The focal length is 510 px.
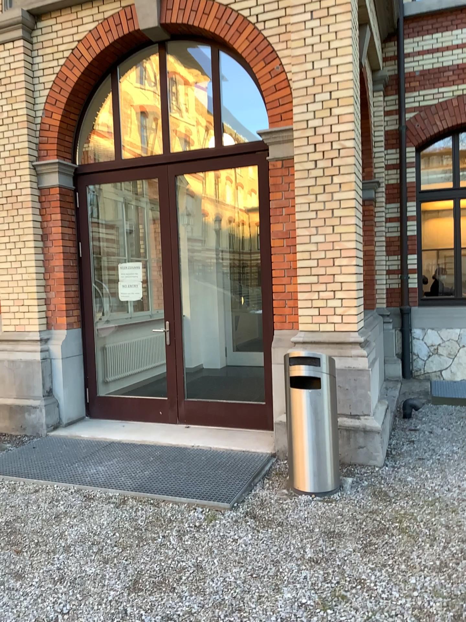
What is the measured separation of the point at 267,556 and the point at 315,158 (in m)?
3.13

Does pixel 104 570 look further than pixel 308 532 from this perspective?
No

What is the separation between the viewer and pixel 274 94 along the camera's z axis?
4.68m

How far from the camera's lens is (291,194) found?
4.60 metres

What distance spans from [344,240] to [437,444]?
2.02 metres

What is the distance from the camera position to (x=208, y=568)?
9.26 ft

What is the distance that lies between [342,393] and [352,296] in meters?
0.82

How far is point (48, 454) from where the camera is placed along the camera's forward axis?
4660 millimetres

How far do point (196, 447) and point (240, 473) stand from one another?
33.4 inches

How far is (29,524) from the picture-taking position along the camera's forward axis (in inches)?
134

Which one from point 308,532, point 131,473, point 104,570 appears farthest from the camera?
point 131,473

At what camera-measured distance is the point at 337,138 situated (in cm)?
442

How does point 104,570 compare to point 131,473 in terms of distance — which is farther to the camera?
point 131,473

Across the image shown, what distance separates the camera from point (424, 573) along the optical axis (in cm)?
272

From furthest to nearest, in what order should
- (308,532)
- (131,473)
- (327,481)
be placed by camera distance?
(131,473) > (327,481) > (308,532)

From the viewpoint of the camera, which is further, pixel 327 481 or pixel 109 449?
pixel 109 449

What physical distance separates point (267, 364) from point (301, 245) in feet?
3.81

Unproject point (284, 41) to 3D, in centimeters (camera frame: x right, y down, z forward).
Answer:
(46, -231, 452)

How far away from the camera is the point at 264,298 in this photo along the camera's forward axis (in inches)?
191

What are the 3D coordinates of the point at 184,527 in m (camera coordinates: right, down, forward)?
(-0.31, 1.43, 3.30)

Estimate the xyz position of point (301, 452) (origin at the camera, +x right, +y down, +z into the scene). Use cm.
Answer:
(50, 106, 371)

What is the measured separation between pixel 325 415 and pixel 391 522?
0.81 meters

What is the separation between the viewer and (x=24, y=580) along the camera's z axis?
275 cm
